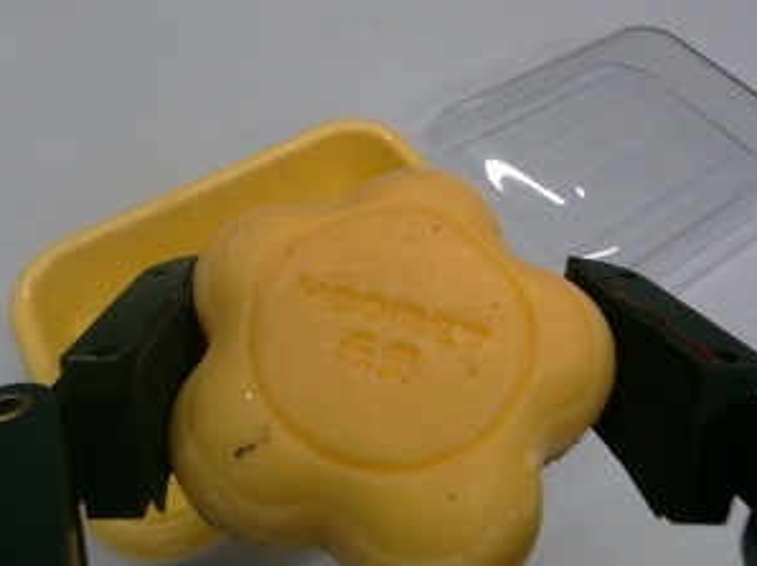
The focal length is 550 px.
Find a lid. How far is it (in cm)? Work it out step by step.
Position in the image: (621, 148)
Opposite edges: (542, 66), (709, 244)
Size in the image = √((709 − 542)² + (244 − 66)²) = 244 px
Actual size ≈ 10.5 cm
Distance = focal length × actual size ÷ size in the image = 550 × 10.5 ÷ 244 = 23.7 cm
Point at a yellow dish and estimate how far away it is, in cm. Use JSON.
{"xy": [176, 227], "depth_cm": 17.0}
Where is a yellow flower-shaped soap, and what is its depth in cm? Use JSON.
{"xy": [382, 376], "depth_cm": 5.9}
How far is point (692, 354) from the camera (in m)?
0.068
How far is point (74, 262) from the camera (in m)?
0.158
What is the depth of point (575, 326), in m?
0.064
